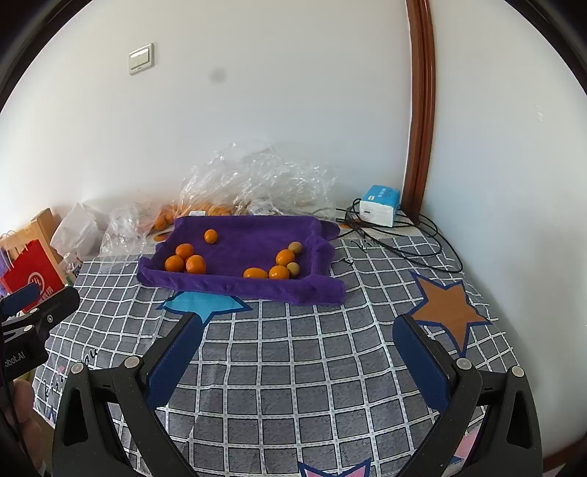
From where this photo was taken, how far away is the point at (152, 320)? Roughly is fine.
Approx. 12 inches.
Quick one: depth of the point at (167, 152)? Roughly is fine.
Approx. 21 inches.
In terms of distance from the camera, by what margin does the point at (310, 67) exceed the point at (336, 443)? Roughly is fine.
Approx. 11 inches.
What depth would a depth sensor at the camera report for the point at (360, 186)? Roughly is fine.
Approx. 26 inches.
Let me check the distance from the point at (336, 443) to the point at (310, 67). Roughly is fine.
Approx. 29 inches.
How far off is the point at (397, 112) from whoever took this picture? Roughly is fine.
Approx. 21 inches.
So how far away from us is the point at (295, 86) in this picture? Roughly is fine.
Approx. 19 inches.
